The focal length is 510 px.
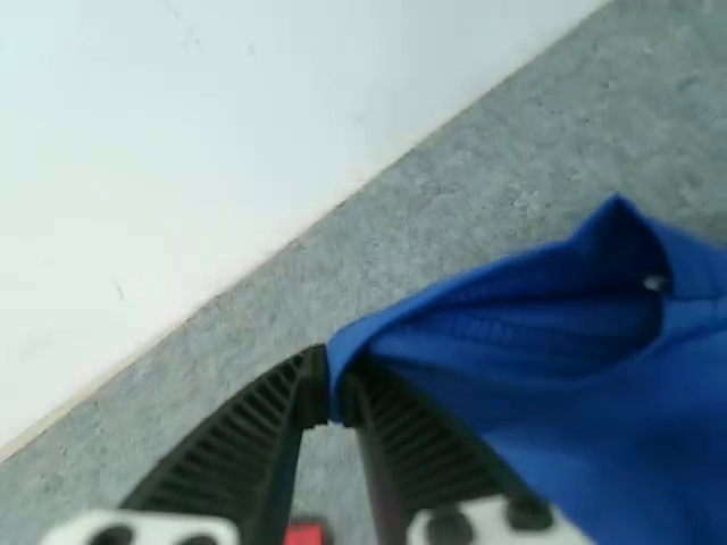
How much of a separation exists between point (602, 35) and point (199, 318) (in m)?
0.359

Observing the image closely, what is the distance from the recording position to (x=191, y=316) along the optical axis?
416 mm

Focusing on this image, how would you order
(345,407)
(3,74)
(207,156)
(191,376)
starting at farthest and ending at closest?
(191,376) → (207,156) → (3,74) → (345,407)

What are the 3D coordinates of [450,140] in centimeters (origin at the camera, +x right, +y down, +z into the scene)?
(6.5, -9.7, 37.2)

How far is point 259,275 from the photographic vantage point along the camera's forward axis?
1.311 ft

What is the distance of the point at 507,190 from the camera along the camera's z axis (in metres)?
0.328

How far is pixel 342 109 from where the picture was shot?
0.349m

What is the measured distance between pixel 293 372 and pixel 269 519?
41 mm

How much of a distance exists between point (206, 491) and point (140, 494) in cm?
1.0

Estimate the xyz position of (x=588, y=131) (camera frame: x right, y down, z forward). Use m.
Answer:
(0.141, -0.088, 0.319)

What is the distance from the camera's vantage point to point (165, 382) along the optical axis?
1.293 ft

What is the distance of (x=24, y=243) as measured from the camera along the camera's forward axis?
332mm

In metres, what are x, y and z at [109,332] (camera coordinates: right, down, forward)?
(-0.201, 0.047, 0.412)

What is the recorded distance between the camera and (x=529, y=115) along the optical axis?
34.7 cm

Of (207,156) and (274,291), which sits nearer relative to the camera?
(207,156)

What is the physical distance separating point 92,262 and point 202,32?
18.0cm

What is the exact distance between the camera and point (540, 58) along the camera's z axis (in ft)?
1.201

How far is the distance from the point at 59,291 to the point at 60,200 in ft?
0.268

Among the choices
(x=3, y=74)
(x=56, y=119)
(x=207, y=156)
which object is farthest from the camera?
(x=207, y=156)

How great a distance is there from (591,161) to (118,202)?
299mm

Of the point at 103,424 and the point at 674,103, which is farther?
the point at 103,424

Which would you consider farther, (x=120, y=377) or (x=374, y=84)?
(x=120, y=377)

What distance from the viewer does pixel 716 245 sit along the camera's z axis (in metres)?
0.254
